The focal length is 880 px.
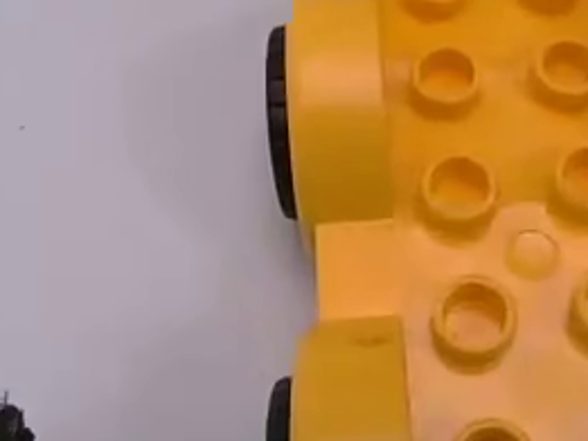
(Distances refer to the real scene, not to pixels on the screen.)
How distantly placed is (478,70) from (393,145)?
0.048 feet

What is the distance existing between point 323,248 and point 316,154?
0.037 feet

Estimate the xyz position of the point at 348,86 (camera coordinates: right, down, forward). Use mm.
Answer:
(7, -16, 105)

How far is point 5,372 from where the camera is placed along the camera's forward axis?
128 millimetres

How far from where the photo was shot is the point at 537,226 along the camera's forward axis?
0.10 m

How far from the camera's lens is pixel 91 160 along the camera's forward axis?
0.14 metres

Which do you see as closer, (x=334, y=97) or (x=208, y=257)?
(x=334, y=97)

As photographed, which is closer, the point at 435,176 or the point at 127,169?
the point at 435,176

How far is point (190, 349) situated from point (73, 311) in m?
0.02

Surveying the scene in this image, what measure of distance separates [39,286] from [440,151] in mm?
60

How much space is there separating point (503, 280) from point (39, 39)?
0.294 ft

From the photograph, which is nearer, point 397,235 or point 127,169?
point 397,235

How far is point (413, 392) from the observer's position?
9.6cm

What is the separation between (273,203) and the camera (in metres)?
0.13

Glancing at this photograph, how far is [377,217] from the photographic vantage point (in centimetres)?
10.8

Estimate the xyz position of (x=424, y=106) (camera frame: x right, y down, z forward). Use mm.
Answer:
(17, -14, 111)

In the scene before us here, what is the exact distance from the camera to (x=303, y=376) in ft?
0.30

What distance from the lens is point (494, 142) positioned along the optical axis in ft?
0.36

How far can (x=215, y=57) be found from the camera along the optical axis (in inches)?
5.73

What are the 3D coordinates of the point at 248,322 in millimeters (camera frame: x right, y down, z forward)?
(-6, 14, 126)
